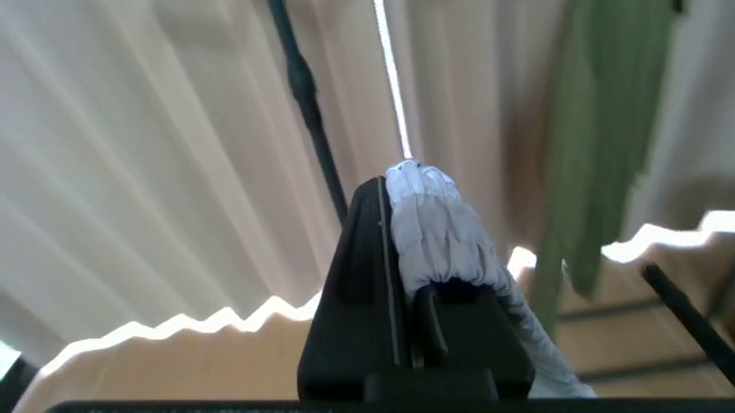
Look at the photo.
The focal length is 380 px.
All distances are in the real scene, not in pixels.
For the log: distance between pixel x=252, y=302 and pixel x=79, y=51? 0.790 m
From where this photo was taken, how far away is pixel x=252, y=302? 1.177 m
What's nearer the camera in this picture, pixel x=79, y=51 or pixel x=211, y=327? pixel x=79, y=51
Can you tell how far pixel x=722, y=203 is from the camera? 1.006 m
